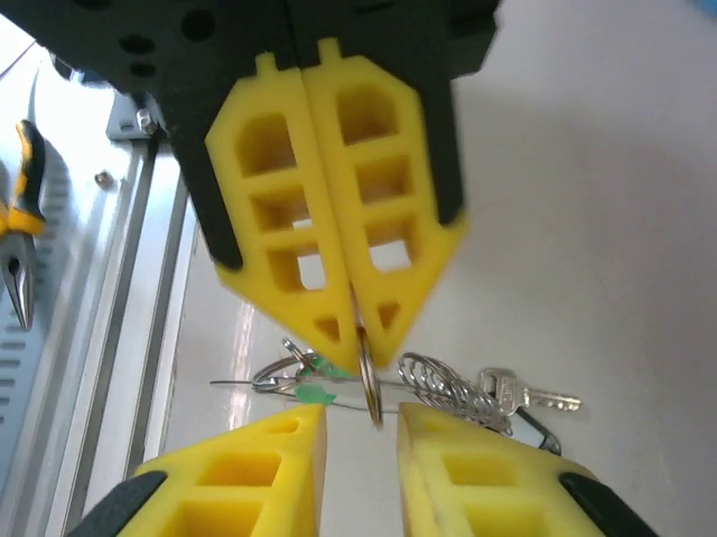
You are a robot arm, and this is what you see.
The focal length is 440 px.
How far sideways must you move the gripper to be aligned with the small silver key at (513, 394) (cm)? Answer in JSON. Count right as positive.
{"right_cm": 8.3}

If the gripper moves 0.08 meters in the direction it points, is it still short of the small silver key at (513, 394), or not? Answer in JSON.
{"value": true}

